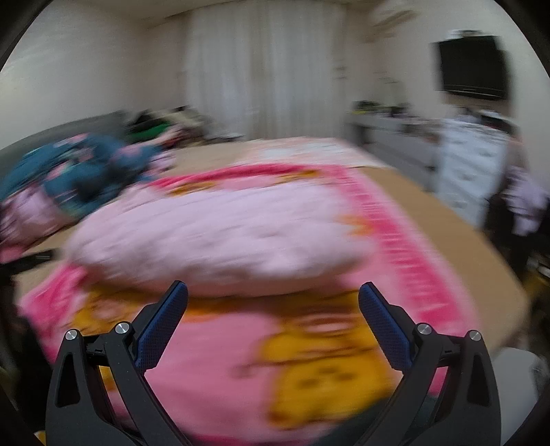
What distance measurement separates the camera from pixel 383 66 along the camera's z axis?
197.4 cm

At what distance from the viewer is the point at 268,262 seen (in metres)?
0.271

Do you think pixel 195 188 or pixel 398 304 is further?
pixel 195 188

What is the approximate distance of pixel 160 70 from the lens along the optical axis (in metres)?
2.195

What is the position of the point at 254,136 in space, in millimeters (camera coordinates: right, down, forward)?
(-257, -1236, 2743)

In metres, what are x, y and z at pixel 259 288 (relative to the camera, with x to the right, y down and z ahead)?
(-0.019, 0.086, 0.279)

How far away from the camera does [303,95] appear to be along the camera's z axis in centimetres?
249.2

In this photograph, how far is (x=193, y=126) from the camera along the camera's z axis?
7.357 feet

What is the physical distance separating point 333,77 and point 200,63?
6.126ft

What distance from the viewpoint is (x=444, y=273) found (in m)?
0.293

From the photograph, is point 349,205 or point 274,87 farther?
point 274,87

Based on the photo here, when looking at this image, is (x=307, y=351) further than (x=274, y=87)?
No

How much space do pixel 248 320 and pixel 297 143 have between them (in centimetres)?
148.9

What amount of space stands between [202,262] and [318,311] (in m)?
0.179

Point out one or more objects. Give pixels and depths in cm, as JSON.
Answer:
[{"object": "shelf", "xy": [388, 126], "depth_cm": 186.6}]

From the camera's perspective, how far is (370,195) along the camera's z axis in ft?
1.987

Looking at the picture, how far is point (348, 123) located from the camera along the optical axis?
2.707 metres

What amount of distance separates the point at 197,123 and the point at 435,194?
266.3cm
